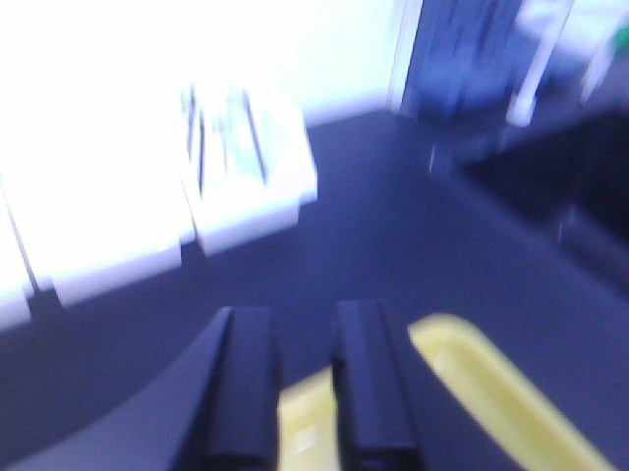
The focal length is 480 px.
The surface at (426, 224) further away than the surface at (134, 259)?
Yep

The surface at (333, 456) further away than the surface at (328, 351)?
Nope

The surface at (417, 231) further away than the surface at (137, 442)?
Yep

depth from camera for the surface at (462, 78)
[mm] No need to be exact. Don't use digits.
Eight hundred seventy-six millimetres

